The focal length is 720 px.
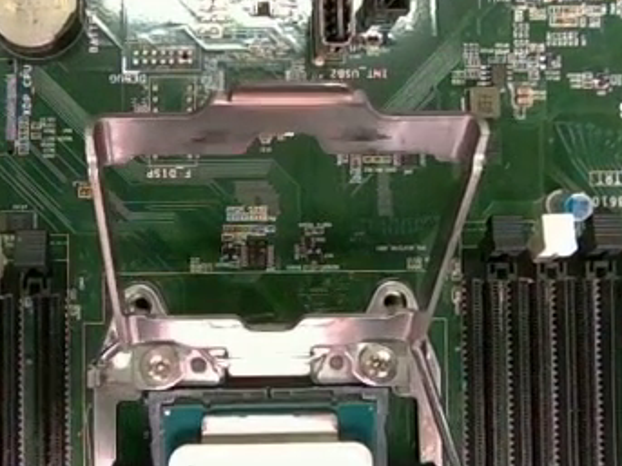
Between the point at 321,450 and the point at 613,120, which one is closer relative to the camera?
the point at 321,450

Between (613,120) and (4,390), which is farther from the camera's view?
(613,120)

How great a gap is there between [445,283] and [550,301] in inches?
0.88

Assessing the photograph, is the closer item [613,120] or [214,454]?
[214,454]

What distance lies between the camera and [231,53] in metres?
0.159

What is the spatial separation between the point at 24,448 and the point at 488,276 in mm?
106

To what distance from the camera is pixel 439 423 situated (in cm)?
15.7

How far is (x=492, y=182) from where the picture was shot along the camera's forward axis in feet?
0.545

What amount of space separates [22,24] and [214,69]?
1.69 inches

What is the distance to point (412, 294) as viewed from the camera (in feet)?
0.535

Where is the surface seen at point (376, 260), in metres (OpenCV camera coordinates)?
(0.014, 0.006, 0.162)

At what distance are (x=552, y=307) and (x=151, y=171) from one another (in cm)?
9.3

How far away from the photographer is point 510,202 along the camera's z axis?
0.546 ft

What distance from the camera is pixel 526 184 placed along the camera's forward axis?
16.7 cm

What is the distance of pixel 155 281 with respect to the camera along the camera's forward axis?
156 millimetres

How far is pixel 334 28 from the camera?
150 mm

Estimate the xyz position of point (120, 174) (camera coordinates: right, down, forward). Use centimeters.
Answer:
(-4.2, -1.3, 15.5)

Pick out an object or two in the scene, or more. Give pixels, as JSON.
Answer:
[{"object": "cpu cover", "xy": [287, 115]}]
